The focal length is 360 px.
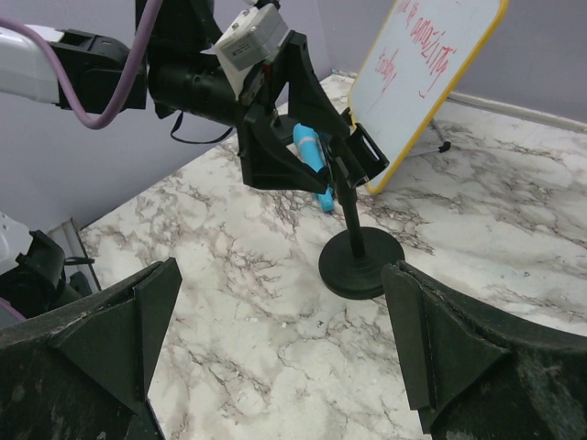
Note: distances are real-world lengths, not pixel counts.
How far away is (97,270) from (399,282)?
61.7 cm

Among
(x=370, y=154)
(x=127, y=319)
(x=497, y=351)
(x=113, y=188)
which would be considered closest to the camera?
(x=497, y=351)

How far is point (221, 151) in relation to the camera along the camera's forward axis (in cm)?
79.3

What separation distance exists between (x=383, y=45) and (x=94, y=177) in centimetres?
63.0

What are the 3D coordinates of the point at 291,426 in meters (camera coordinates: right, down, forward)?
(-0.005, 0.206, 0.360)

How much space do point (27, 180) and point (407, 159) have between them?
2.308ft

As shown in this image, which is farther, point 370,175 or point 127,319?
point 370,175

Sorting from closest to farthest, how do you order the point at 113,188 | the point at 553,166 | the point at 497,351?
the point at 497,351 < the point at 553,166 < the point at 113,188

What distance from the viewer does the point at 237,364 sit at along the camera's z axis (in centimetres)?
42.5

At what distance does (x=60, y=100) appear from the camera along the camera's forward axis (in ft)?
1.051

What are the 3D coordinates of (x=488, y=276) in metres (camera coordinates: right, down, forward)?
(0.226, 0.063, 0.420)

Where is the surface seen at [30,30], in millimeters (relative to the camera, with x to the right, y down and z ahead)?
(-226, -163, 302)

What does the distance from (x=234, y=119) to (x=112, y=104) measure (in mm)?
102

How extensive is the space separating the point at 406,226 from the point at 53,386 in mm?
479

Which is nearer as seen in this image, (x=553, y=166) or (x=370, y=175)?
(x=370, y=175)

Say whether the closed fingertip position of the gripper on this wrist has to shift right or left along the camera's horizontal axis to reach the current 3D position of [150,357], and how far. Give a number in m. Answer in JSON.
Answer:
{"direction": "left", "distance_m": 0.043}

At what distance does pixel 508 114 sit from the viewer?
0.629m

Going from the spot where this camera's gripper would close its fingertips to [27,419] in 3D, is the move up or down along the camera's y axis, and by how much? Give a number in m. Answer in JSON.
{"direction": "down", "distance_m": 0.018}

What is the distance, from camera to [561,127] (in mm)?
568

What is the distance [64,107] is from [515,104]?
2.250 ft

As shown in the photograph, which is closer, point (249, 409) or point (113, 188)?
point (249, 409)

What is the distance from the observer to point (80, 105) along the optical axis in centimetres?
31.9

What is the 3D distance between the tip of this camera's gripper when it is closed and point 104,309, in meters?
0.071

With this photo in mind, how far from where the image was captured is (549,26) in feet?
1.739

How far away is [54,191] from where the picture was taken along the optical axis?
0.710 metres

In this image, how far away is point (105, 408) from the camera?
9.3 centimetres

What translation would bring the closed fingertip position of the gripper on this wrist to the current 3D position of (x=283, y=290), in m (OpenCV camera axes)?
(-0.011, 0.071, 0.335)
